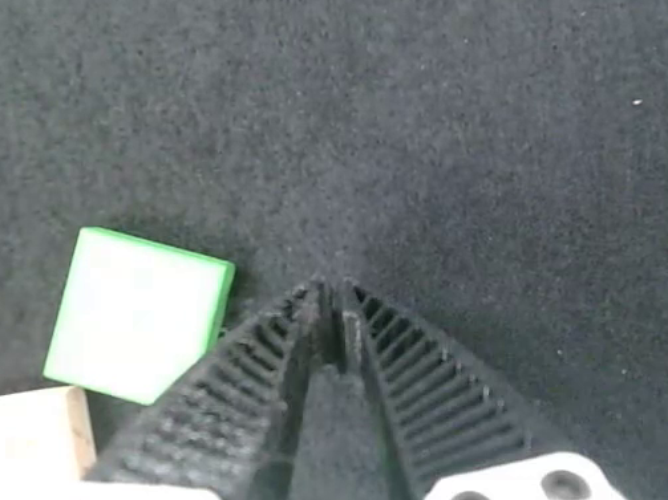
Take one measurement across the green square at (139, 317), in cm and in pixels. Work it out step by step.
Real size ≈ 3.6 cm
Edges: (118, 397), (159, 243)
Size in the image = √((159 - 118)² + (397 - 243)²) = 159 px
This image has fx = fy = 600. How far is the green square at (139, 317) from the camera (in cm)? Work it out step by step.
Distance from the camera = focal length · real size / size in the image = 600 · 3.6 / 159 = 13.6 cm
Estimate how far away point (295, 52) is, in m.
0.144
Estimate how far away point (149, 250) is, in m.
0.138
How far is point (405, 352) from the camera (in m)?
0.108
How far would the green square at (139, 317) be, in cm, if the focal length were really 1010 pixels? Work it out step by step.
Distance from the camera = focal length · real size / size in the image = 1010 · 3.6 / 159 = 22.9 cm
